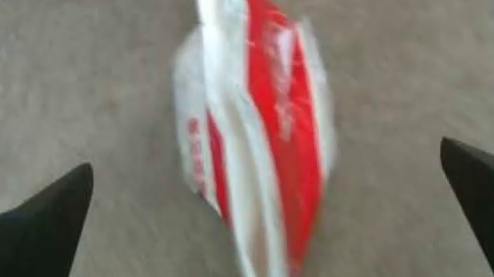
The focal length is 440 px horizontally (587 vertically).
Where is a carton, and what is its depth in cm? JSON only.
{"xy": [256, 129], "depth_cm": 16.9}
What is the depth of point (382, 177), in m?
0.230
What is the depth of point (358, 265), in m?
0.216
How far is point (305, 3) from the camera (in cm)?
26.2
